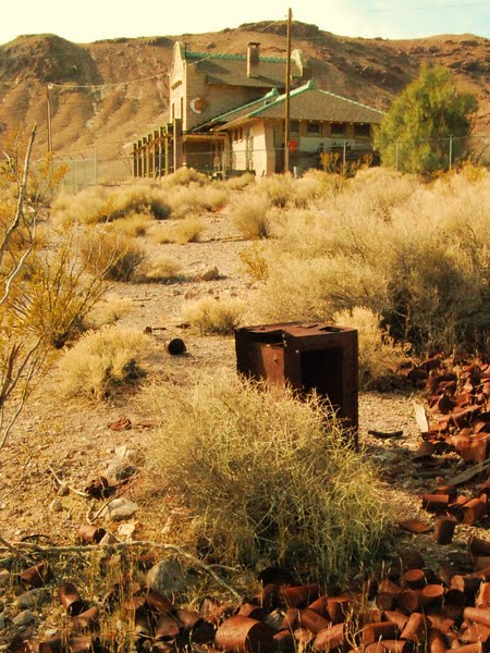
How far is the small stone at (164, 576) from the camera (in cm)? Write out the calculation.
Edge pixels: (146, 578), (187, 578)
Actual span ≈ 20.0 cm
Apparent span = 187 - 146 = 41 px
Focal length ≈ 960 px
Depth = focal length · actual span / apparent span = 960 · 20.0 / 41 = 468.3 cm
